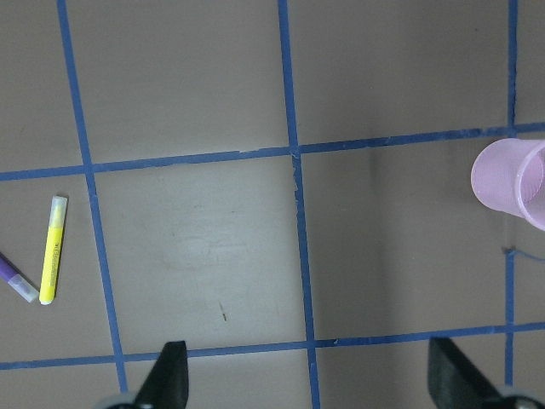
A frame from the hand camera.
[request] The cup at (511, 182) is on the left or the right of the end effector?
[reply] right
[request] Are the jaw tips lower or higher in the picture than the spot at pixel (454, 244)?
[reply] lower
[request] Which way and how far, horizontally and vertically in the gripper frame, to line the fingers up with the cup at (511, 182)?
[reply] right: 201 mm, up: 56 mm
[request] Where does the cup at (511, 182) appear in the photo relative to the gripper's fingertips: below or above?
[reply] above
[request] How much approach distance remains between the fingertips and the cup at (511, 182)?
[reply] around 207 mm
